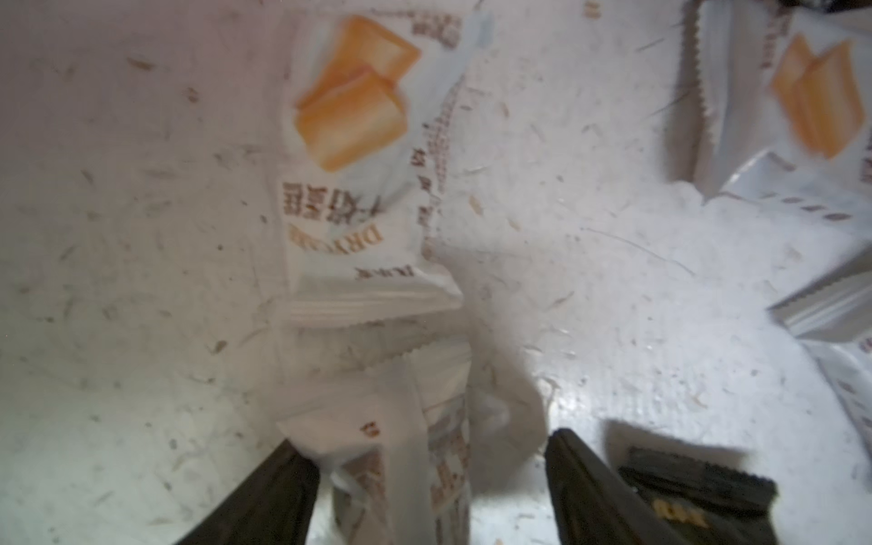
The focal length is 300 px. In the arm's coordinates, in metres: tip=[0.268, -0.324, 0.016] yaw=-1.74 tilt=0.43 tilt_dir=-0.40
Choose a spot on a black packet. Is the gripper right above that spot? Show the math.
Black packet: at (713, 502)
Where the gripper would land: (435, 442)
Gap right in the picture: about 0.088 m
Gap up in the picture: about -0.020 m
Picture right, in the arm's axes = (cos(yaw), sin(yaw)) = (cos(-1.74), sin(-1.74)) = (-0.168, -0.986)
Picture up, in the arm's axes = (-sin(yaw), cos(yaw)) = (0.986, -0.168)
Move = gap right * picture right + gap up * picture up = 0.088 * (-0.168, -0.986) + (-0.020) * (0.986, -0.168) = (-0.035, -0.083) m
New position = tip + move = (0.268, -0.324) + (-0.035, -0.083) = (0.233, -0.407) m
Length of the move = sqrt((-0.035)^2 + (-0.083)^2) = 0.090 m
Lined up (within 0.02 m)? 0.090 >= 0.02, so no
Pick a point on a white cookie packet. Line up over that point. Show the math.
White cookie packet: at (379, 445)
Where the gripper would land: (435, 442)
Gap right in the picture: about -0.016 m
Gap up in the picture: about 0.009 m
Picture right, in the arm's axes = (cos(yaw), sin(yaw)) = (cos(-1.74), sin(-1.74)) = (-0.168, -0.986)
Picture up, in the arm's axes = (-sin(yaw), cos(yaw)) = (0.986, -0.168)
Move = gap right * picture right + gap up * picture up = -0.016 * (-0.168, -0.986) + 0.009 * (0.986, -0.168) = (0.012, 0.014) m
New position = tip + move = (0.268, -0.324) + (0.012, 0.014) = (0.280, -0.310) m
Length of the move = sqrt(0.012^2 + 0.014^2) = 0.018 m
Lined up before the move (within 0.02 m)? 0.018 < 0.02, so yes
